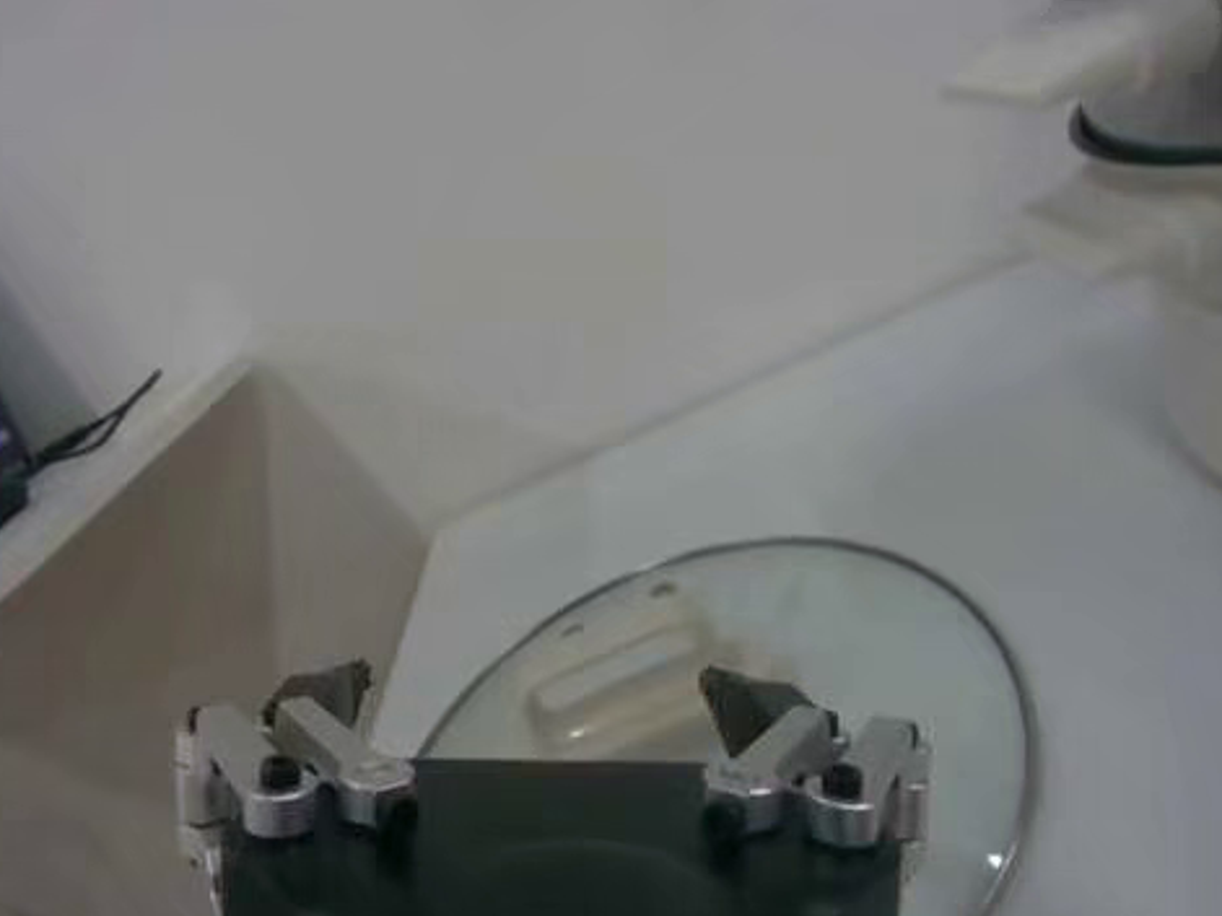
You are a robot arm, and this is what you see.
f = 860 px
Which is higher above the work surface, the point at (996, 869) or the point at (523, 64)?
point at (523, 64)
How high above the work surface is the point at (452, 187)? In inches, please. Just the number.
8.8
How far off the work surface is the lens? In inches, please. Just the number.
10.4
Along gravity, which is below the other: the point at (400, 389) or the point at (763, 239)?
point at (763, 239)
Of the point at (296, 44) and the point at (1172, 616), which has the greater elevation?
point at (296, 44)
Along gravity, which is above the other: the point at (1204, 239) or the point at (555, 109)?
point at (555, 109)
